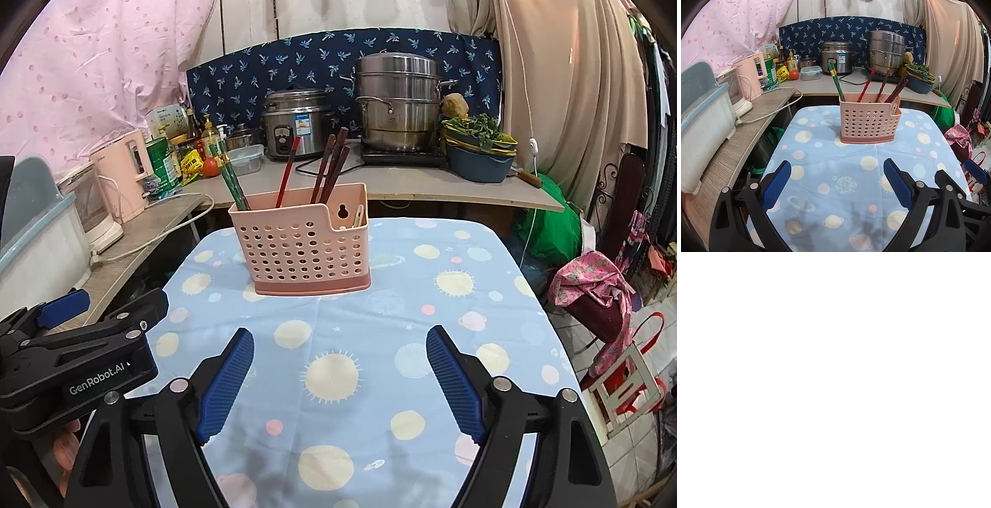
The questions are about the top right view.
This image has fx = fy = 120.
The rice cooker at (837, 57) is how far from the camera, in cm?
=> approx. 73.5 centimeters
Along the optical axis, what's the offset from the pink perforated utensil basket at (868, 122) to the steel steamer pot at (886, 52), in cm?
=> approx. 27.7 centimeters
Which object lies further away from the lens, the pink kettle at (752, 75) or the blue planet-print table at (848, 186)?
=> the pink kettle
